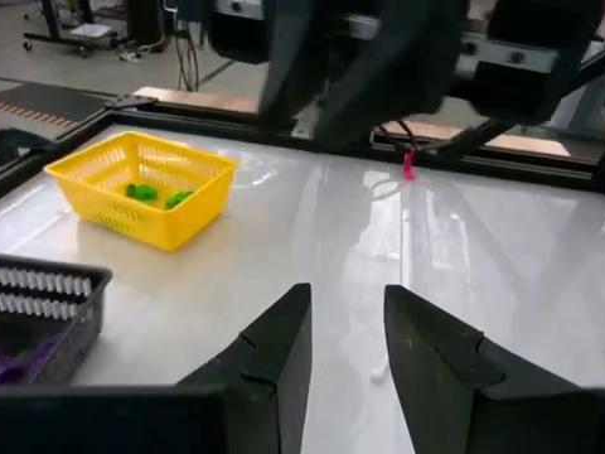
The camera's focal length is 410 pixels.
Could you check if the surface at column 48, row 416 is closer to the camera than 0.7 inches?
no
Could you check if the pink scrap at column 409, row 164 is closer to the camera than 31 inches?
yes
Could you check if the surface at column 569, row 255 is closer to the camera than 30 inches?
yes
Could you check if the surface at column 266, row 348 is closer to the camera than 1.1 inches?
no
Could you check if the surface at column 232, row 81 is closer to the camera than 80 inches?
no
